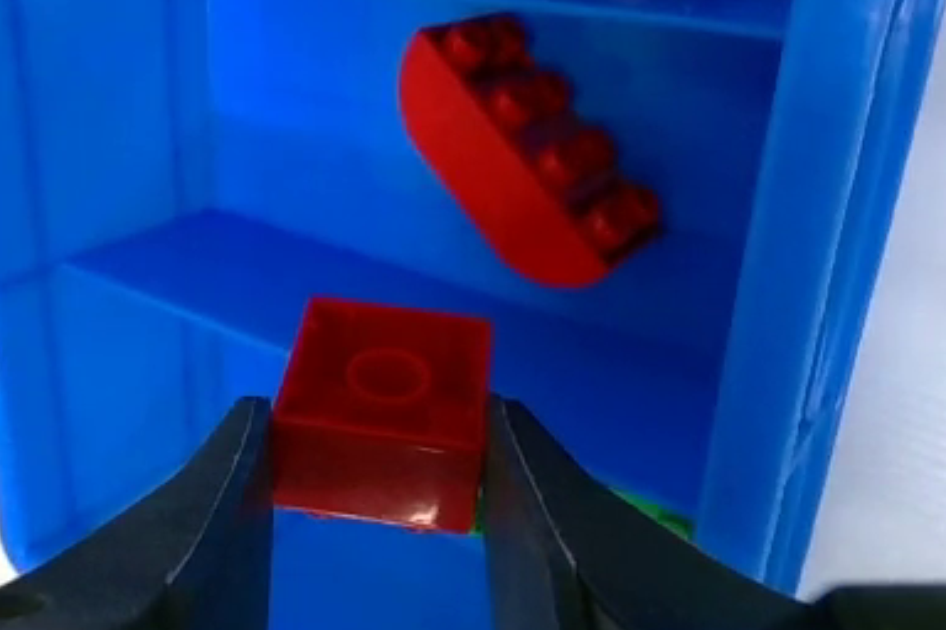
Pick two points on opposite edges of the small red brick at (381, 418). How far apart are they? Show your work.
Real size ≈ 3.5 cm
Edges: (368, 521), (396, 309)
Size in the image = √((396 - 368)² + (521 - 309)²) = 214 px
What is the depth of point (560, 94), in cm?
21.1
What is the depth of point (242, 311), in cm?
23.4
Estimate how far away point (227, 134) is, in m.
0.28
